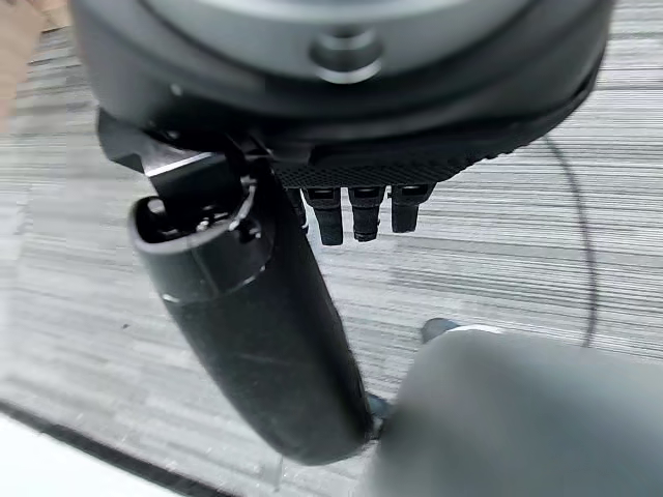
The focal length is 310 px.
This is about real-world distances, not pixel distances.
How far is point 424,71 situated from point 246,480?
69.5 centimetres

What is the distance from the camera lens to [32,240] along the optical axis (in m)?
0.842

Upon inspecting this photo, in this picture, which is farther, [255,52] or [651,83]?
[651,83]

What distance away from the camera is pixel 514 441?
0.132 m

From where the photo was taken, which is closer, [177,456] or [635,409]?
[635,409]

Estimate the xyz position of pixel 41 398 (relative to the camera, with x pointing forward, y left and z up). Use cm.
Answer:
(75.5, 70.5, -34.0)

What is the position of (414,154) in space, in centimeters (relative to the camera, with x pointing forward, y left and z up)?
(5.4, -1.4, 1.8)

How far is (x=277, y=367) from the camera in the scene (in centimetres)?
6.4

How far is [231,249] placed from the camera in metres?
0.047

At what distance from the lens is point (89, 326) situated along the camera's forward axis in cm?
71.8

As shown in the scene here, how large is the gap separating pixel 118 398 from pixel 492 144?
844 mm

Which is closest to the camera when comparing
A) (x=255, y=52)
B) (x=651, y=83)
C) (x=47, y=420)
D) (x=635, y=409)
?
(x=255, y=52)

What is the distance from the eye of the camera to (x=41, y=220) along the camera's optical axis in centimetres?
83.2

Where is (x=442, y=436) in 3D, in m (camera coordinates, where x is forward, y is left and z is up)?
(0.143, -0.051, -0.081)

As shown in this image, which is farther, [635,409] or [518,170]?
[518,170]

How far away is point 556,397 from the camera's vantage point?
0.143 metres

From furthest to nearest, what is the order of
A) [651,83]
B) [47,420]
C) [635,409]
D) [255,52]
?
[47,420], [651,83], [635,409], [255,52]

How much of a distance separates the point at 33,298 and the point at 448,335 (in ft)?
3.438

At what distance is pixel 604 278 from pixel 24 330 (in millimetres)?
1281

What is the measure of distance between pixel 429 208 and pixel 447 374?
1.425 feet

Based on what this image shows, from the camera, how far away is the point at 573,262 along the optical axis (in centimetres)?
49.8

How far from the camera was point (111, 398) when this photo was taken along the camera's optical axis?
2.215ft

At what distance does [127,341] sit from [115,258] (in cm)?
18.8
